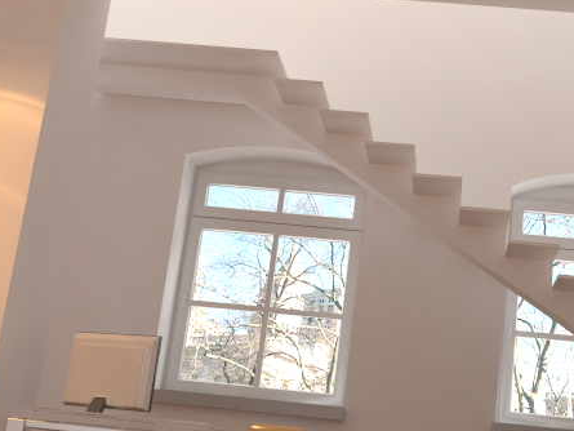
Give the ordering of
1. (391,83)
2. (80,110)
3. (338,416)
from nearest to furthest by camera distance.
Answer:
(80,110) → (338,416) → (391,83)

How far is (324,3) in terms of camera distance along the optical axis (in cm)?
826

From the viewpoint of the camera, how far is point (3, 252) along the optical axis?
20.1 ft

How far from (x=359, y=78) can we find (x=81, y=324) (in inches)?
100

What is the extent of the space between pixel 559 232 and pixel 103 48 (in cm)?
443

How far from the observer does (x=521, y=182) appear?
7780 millimetres

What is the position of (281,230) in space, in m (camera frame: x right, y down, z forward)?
(-0.03, 0.10, 8.27)

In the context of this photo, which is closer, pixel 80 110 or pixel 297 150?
pixel 80 110

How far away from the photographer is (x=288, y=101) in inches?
289

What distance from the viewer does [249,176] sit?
8.41m

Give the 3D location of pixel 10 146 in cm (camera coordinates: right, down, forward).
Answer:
(-146, -37, 624)

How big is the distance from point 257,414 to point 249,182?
5.57ft

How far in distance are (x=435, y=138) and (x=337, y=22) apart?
113cm

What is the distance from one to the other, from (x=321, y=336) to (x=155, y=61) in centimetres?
333

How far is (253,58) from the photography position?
7.16 metres

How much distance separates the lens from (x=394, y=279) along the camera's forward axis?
25.4 ft

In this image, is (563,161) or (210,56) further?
(563,161)

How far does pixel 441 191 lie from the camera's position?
7.01 meters

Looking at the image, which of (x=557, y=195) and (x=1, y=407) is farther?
(x=557, y=195)

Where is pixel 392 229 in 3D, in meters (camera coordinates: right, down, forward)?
(0.72, 0.09, 7.82)

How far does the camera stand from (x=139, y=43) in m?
7.16

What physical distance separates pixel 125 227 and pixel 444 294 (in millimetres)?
2246

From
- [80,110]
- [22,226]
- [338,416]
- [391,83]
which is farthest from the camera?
[391,83]
